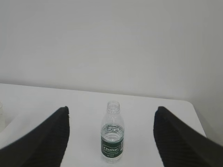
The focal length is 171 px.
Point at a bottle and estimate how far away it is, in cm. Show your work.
Position in the image: (112, 134)
Opposite edges: (100, 132), (124, 132)
Span in pixels = 124 − 100 = 24 px
True span ≈ 5.9 cm
Depth = focal length × true span ÷ span in pixels = 171 × 5.9 ÷ 24 = 42.0 cm
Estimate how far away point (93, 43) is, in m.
0.656
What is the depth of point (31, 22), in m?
0.651
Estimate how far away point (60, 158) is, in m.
0.099
